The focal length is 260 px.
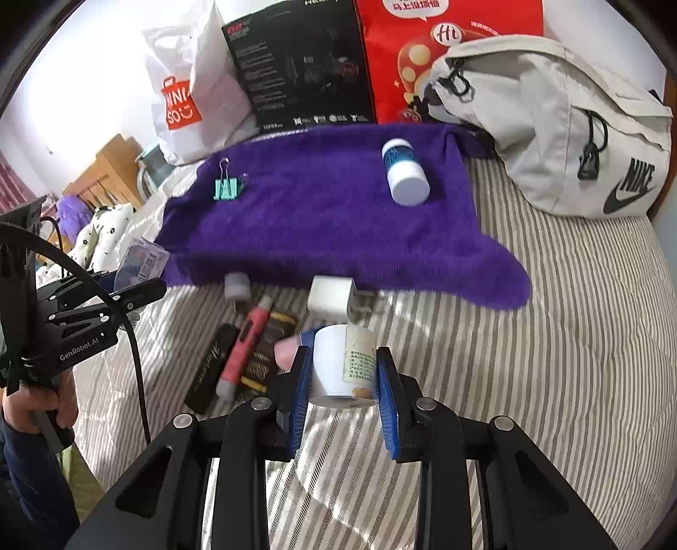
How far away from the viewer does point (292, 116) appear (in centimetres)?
35.6

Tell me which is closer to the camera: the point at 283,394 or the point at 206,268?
the point at 283,394

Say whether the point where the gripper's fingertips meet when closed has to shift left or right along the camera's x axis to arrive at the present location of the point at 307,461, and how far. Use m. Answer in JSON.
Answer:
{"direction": "left", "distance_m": 0.025}

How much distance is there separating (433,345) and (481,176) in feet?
0.688

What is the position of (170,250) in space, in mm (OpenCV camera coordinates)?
(-196, -42, 244)

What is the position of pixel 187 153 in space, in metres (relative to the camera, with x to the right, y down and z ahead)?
(-0.302, -0.259, 0.387)

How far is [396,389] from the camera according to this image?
3.23 inches

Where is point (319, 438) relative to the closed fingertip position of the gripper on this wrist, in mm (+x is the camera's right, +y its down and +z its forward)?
(-17, 62, 21)

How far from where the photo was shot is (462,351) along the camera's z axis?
162 millimetres

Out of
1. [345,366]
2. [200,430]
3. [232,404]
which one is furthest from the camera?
[232,404]

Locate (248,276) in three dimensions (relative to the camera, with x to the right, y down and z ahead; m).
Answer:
(-0.082, -0.010, 0.213)

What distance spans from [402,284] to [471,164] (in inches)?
7.86

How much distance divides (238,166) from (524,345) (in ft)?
1.305

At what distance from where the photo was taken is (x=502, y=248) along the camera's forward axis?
15.4 centimetres

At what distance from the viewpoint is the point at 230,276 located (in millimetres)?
207

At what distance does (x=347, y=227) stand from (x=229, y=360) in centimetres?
15.2

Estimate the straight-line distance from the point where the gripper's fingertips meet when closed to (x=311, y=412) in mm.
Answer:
62

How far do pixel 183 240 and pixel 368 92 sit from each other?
0.319 meters

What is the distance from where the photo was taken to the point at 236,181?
0.944 ft

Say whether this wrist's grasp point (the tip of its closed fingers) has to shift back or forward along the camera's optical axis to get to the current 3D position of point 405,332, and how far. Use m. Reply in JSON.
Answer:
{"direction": "forward", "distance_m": 0.049}

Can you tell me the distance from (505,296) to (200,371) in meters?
0.241

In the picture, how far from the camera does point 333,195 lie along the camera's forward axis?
0.856 ft

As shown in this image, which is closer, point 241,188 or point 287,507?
point 287,507

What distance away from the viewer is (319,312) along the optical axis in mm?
178

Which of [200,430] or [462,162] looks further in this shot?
[462,162]

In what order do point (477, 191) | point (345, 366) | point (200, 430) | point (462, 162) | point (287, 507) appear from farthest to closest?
point (477, 191), point (462, 162), point (287, 507), point (345, 366), point (200, 430)

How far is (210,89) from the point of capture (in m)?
0.283
